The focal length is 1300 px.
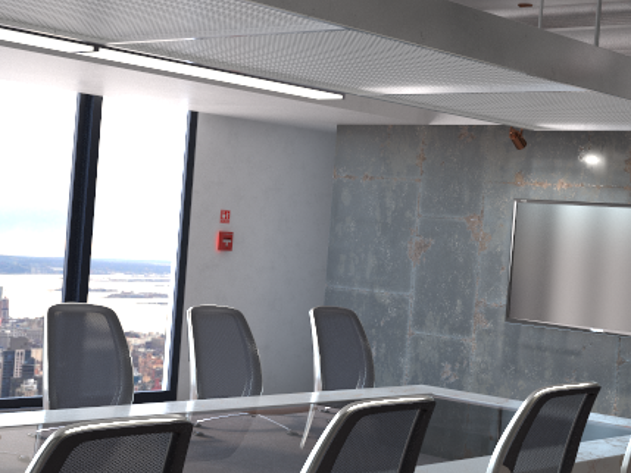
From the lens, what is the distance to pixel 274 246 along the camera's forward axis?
12.1 metres

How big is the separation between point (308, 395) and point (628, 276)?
11.5 feet

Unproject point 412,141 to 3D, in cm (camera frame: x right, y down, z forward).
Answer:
(81, -79, 1083)

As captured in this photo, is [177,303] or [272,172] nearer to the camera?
[177,303]

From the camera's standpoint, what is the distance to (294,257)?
1236 cm

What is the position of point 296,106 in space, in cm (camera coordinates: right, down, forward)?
(-15, -100, 1001)

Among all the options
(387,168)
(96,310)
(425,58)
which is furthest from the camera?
(387,168)

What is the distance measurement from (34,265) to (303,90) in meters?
3.30

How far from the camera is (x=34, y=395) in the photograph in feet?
33.9

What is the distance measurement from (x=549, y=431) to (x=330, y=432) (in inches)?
48.1

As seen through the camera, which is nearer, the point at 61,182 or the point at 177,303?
the point at 61,182

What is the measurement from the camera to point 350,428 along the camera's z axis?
138 inches

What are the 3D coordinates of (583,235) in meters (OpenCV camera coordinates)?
(1.97, -0.01, 9.57)

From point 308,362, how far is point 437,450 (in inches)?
288

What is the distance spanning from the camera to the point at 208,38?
199 inches

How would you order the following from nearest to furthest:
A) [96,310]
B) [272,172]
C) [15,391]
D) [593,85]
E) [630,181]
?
[593,85] < [96,310] < [630,181] < [15,391] < [272,172]

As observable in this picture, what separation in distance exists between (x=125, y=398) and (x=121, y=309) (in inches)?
180

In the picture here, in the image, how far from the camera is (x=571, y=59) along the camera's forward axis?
17.9 feet

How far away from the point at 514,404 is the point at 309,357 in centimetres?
577

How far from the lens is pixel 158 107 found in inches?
434

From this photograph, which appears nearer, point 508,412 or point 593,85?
point 593,85

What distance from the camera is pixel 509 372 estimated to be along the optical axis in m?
10.1

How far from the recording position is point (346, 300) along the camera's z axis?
11233 millimetres
